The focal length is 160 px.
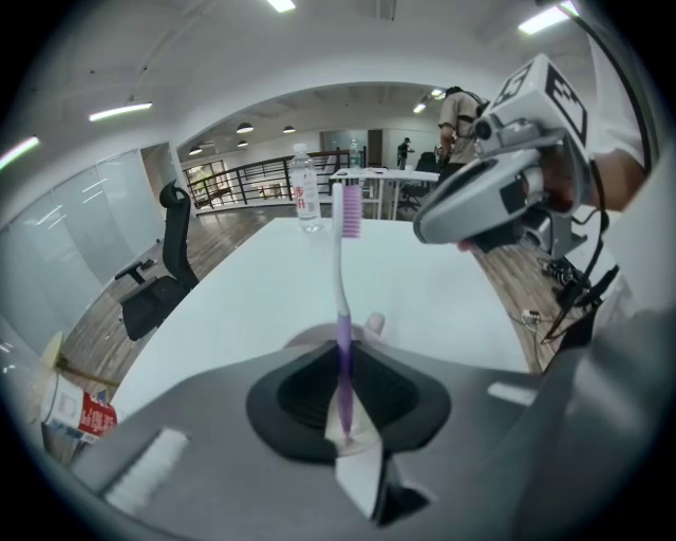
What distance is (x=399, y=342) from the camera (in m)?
0.183

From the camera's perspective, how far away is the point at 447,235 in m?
0.109

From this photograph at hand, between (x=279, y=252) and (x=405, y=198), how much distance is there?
9.354 ft

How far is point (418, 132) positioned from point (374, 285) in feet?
19.063

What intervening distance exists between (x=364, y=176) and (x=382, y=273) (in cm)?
123.6

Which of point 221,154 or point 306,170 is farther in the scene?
point 221,154

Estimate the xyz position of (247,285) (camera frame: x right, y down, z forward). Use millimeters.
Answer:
(-172, 37, 278)

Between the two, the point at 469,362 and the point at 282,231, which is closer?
the point at 469,362

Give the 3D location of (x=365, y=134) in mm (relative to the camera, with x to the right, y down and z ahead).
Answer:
(809, -3822, 3803)

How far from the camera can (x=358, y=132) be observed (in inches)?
148.36

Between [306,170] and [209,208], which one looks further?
[209,208]

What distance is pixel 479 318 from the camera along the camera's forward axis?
0.188 m

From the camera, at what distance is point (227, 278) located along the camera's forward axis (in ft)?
0.975

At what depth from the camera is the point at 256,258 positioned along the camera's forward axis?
345 mm

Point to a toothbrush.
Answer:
(340, 286)

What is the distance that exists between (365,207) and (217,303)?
2.749 m

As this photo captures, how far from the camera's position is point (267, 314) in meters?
0.228

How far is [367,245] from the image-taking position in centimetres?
35.1
